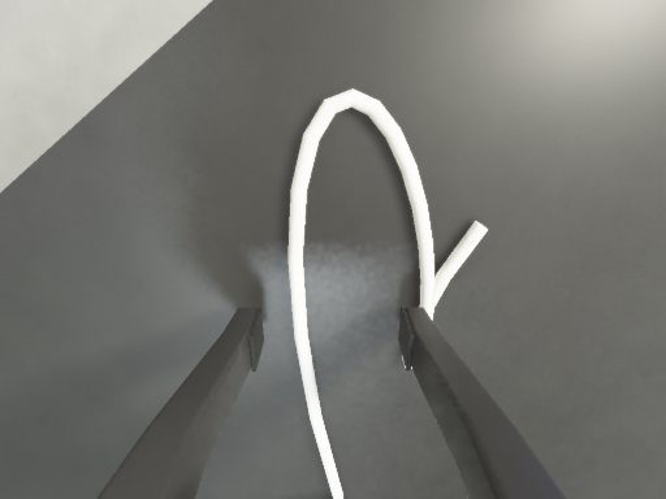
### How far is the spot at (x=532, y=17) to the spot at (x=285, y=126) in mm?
88 millimeters

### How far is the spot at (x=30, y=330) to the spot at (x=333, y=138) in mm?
155 millimeters

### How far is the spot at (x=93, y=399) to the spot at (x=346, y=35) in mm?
194 millimeters

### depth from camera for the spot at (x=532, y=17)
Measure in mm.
122 millimeters

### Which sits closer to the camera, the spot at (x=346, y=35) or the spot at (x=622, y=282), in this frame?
the spot at (x=346, y=35)

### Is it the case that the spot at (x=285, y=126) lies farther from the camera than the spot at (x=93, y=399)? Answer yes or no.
no

